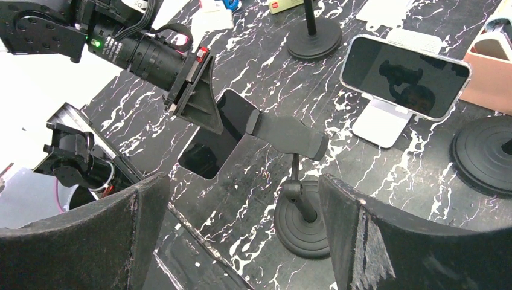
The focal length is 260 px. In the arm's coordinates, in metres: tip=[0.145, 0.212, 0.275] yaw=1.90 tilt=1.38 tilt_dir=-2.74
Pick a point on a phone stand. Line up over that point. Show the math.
Phone stand: pixel (294, 139)
Going straight down, the gripper lands at: (309, 242)
Gap right in the image: about 0.018 m (measured in the arm's xy plane; from this camera angle, the point appears left of the landing spot)
Gap up in the image: about 0.068 m
Image right, in the arm's axes = (cos(yaw), sin(yaw)) = (cos(1.90), sin(1.90)) = (-0.323, 0.946)
Image up, in the arm's axes = (-sin(yaw), cos(yaw)) = (-0.946, -0.323)
Move = gap right * image right + gap up * image up = 0.018 * (-0.323, 0.946) + 0.068 * (-0.946, -0.323) = (-0.070, -0.005) m
New position = tip + move = (0.145, 0.212) + (-0.070, -0.005) = (0.075, 0.207) m
Distance to move = sqrt((-0.070)^2 + (-0.005)^2) = 0.070 m
Lined up before the move (within 0.02 m)? 0.070 >= 0.02, so no
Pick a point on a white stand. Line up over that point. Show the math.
White stand: pixel (381, 123)
Going straight down, the gripper lands at: (309, 242)
Gap right in the image: about 0.129 m
Gap up in the image: about 0.171 m
Image right, in the arm's axes = (cos(yaw), sin(yaw)) = (cos(1.90), sin(1.90)) = (-0.323, 0.946)
Image up, in the arm's axes = (-sin(yaw), cos(yaw)) = (-0.946, -0.323)
Move = gap right * image right + gap up * image up = 0.129 * (-0.323, 0.946) + 0.171 * (-0.946, -0.323) = (-0.203, 0.067) m
New position = tip + move = (0.145, 0.212) + (-0.203, 0.067) = (-0.058, 0.279) m
Distance to move = sqrt((-0.203)^2 + 0.067^2) = 0.214 m
Lined up before the move (within 0.02 m)? 0.214 >= 0.02, so no
